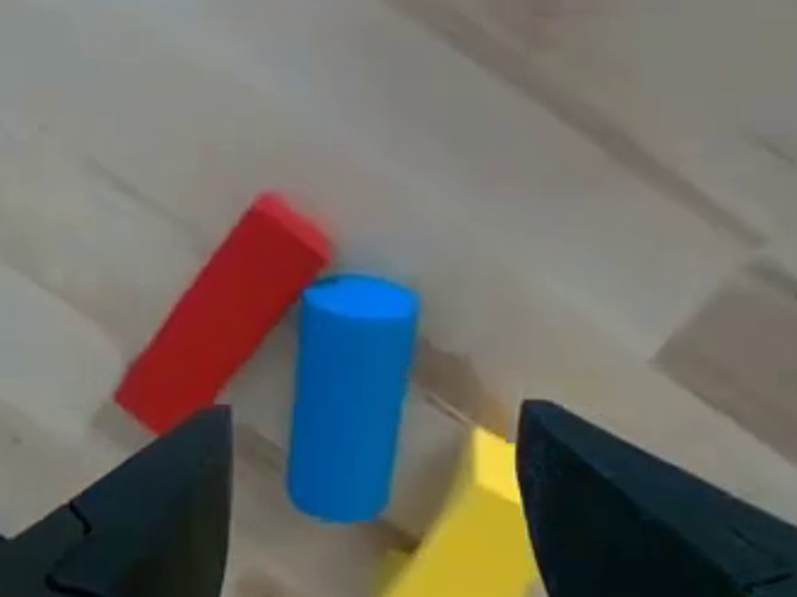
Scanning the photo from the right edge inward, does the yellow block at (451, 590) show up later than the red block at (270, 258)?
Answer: No.
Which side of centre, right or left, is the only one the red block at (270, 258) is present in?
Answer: Left.
